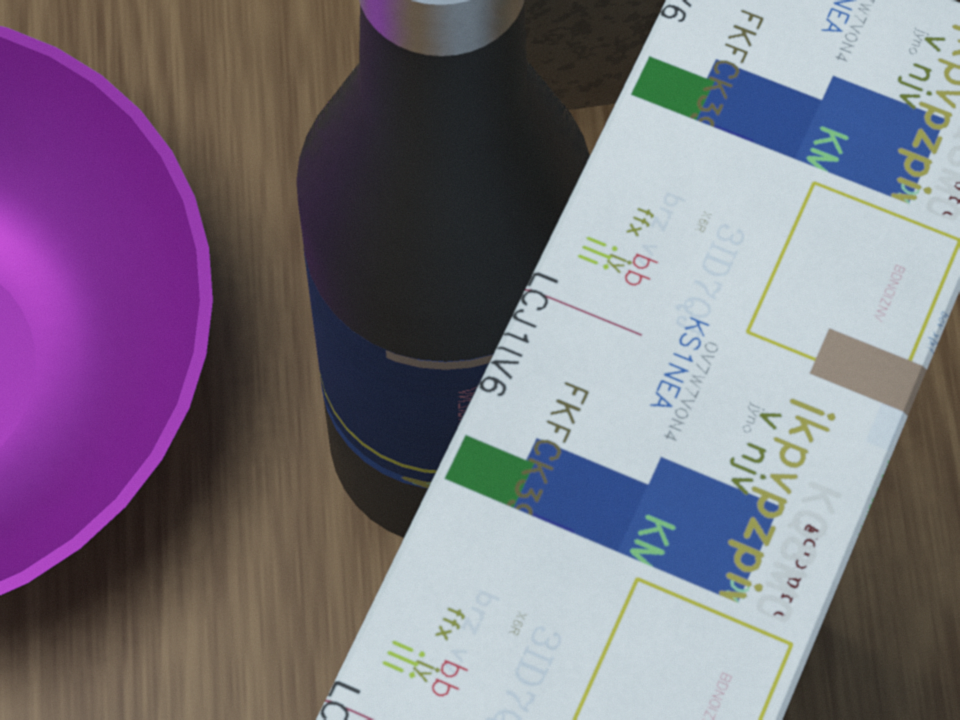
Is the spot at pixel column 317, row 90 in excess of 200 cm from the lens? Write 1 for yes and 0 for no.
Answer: 0
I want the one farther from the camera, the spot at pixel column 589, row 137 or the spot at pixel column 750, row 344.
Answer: the spot at pixel column 589, row 137
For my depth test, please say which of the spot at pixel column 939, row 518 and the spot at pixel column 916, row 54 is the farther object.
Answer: the spot at pixel column 939, row 518
